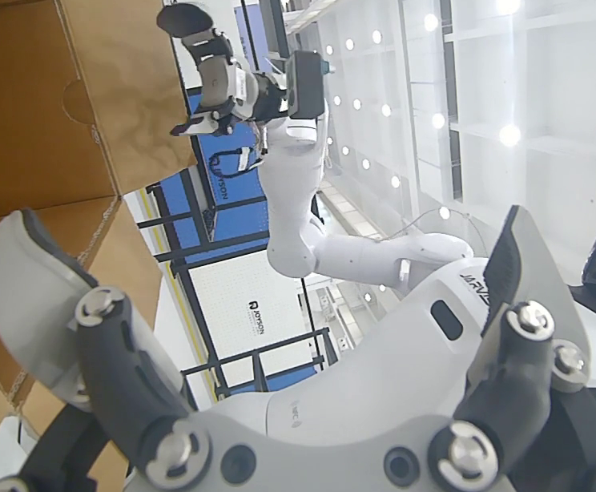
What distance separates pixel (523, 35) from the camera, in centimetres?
Pixel (523, 35) sits about 326.5 centimetres away.
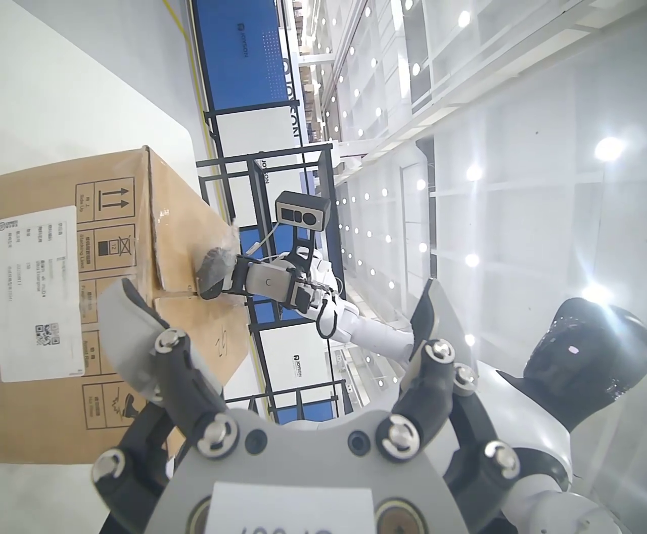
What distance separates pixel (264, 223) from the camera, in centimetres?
Pixel (264, 223) sits about 117.1 centimetres away.
